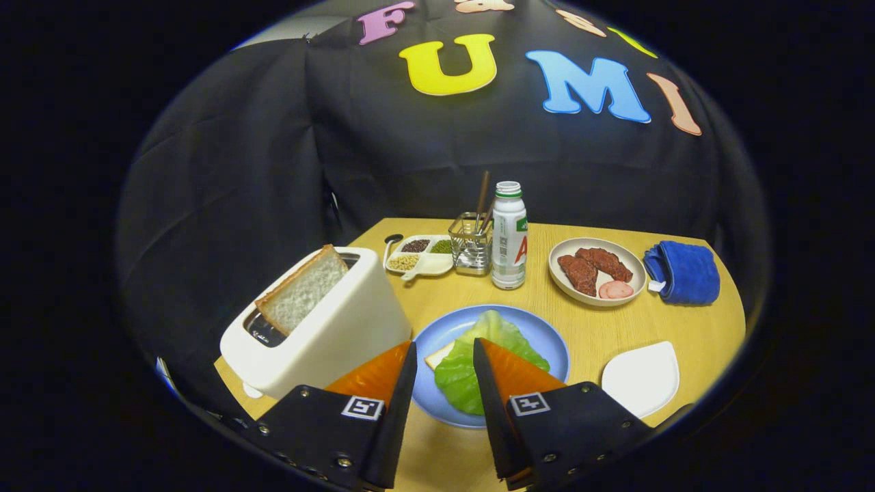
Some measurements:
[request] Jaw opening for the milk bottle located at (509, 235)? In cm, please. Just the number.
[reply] 5.6
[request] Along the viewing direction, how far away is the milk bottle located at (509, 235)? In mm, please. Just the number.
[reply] 334
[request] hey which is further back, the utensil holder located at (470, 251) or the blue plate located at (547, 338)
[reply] utensil holder
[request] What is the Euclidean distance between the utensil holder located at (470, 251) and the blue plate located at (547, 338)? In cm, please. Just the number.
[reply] 23.6
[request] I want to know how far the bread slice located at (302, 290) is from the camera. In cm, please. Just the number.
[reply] 18.4
